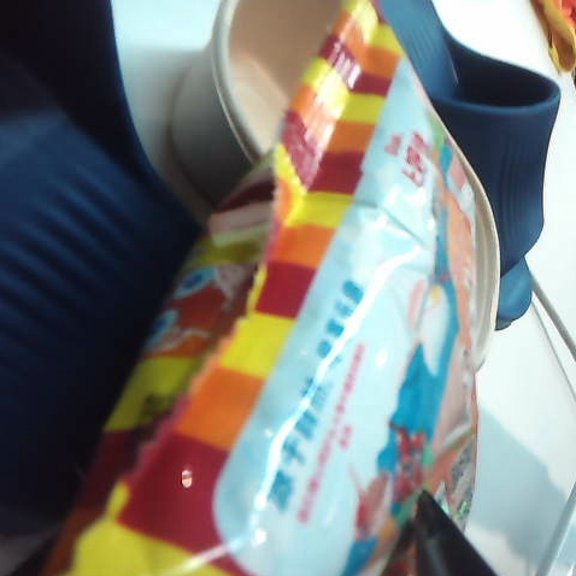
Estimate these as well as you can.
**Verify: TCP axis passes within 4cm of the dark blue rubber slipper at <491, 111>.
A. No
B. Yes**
A. No

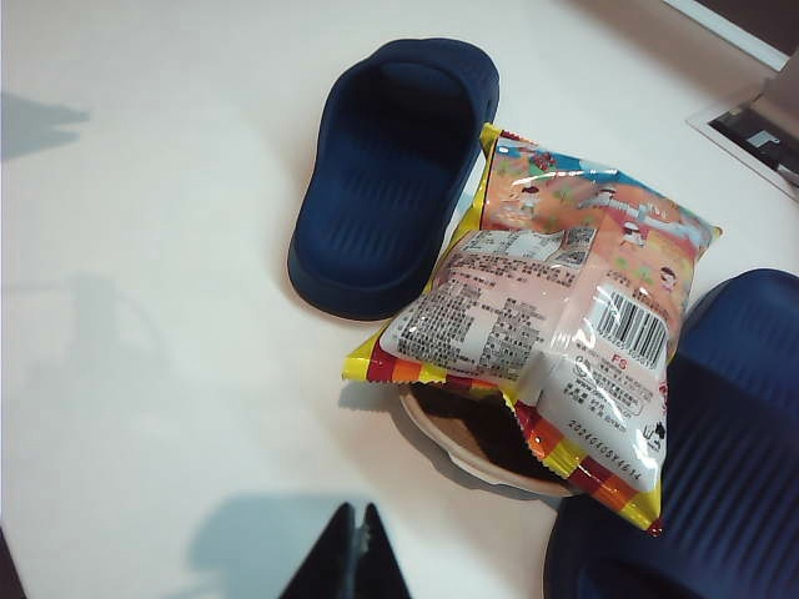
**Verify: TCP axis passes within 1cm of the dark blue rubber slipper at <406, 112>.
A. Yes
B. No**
B. No

